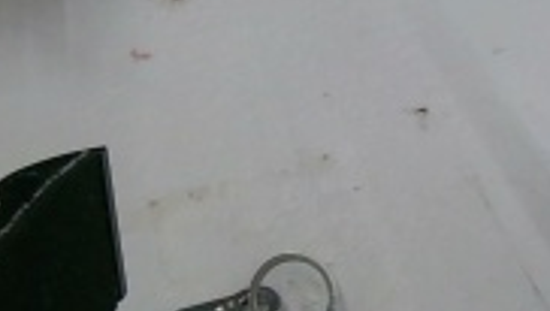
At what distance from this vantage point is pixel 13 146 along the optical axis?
292mm

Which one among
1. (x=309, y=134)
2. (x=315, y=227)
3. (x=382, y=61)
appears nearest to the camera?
(x=315, y=227)

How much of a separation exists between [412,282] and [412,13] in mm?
156

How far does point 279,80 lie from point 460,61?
0.086 meters

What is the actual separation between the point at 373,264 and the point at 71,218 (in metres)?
0.170

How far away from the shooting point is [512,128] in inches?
10.76

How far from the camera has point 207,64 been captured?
0.316 m

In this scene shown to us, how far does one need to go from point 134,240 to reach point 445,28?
17.9 cm

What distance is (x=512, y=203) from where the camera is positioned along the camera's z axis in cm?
24.8

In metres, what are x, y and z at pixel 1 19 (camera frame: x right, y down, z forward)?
(-0.138, -0.070, 0.353)

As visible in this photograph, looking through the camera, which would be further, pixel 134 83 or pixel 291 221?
pixel 134 83

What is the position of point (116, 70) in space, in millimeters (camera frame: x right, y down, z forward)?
(-73, -40, 318)

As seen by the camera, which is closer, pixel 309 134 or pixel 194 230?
pixel 194 230

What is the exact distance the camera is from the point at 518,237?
23.8 cm

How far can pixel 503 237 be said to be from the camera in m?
0.239

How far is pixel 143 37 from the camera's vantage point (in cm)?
33.3

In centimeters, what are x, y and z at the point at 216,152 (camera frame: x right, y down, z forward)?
(-2.3, -0.1, 27.9)

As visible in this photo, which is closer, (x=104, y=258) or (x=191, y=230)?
(x=104, y=258)

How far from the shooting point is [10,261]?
2.73 inches

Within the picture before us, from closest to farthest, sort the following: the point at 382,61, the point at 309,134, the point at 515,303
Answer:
1. the point at 515,303
2. the point at 309,134
3. the point at 382,61

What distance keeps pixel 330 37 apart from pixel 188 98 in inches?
2.98

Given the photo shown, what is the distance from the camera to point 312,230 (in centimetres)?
24.8

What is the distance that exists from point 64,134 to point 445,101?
0.166 meters
